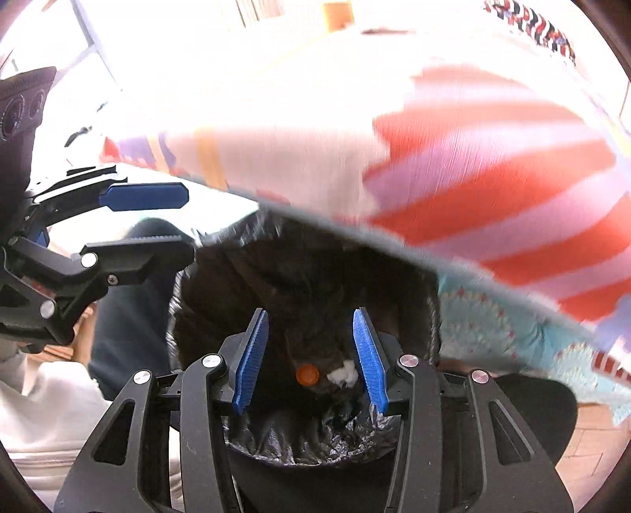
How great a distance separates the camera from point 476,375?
0.210 feet

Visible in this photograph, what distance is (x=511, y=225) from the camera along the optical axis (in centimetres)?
6.8

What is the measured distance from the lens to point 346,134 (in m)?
0.086

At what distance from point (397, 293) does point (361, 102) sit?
0.129 m

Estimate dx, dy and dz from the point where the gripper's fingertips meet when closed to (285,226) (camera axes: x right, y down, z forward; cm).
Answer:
(-2.3, -6.0, 5.0)

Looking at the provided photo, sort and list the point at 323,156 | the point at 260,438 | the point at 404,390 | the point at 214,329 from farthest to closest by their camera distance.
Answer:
the point at 214,329, the point at 260,438, the point at 323,156, the point at 404,390

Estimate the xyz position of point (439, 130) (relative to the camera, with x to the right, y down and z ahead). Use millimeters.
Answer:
(45, -46, 71)

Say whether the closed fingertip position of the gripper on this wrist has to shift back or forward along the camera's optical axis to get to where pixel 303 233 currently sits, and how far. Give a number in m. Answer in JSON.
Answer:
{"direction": "forward", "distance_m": 0.051}

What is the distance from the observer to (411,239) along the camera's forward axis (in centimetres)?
9.9

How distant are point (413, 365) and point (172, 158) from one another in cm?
20.0

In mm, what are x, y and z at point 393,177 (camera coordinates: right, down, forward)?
(30, -31, 86)

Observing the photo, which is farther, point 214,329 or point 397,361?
point 214,329

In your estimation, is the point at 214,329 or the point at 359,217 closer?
the point at 359,217

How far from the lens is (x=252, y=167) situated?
119 mm

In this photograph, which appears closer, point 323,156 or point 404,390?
point 404,390

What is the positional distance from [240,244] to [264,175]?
81mm

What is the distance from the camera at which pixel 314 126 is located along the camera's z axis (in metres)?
0.091

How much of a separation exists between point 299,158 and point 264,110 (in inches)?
1.30

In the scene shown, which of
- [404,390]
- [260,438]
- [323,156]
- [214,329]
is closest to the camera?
[404,390]

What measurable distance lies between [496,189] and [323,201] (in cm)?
7.5

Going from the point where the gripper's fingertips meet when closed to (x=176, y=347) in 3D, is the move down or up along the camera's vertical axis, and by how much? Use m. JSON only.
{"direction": "down", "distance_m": 0.037}

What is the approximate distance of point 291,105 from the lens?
96 millimetres

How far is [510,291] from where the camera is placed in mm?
84

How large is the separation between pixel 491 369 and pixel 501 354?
0.088 feet

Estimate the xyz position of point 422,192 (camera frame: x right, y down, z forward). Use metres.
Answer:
(0.041, -0.025, 0.083)

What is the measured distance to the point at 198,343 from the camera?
18.9cm

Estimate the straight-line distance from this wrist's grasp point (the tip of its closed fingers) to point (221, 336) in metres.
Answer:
0.132
